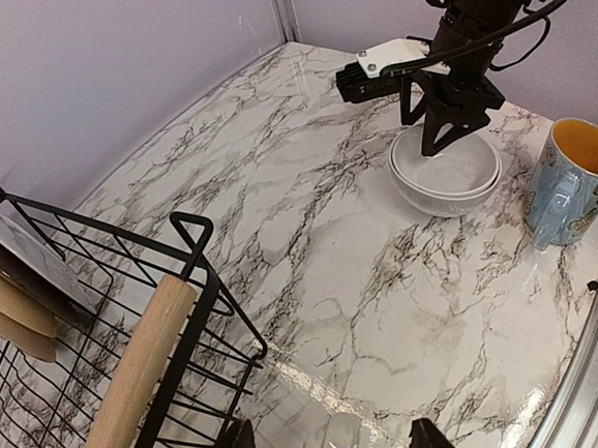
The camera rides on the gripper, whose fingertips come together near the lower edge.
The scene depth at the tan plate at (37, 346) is twenty-seven centimetres.
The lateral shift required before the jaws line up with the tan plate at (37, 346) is thirty-one centimetres to the left.
